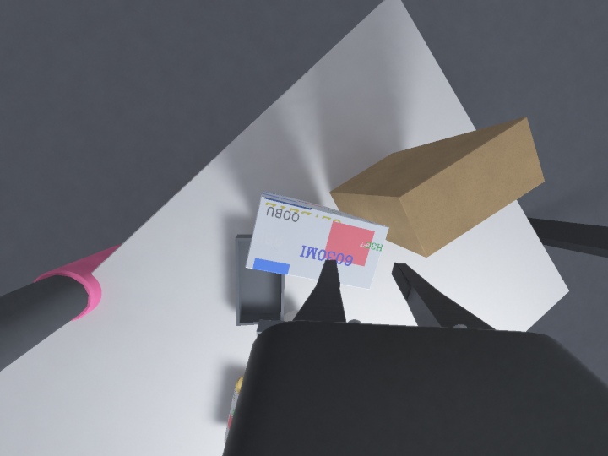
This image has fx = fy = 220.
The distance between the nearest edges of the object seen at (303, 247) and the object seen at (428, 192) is 2.2 centimetres.
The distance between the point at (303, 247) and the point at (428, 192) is 12.5 centimetres.
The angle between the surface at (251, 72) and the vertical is 90°.
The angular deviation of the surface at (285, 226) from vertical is 90°.
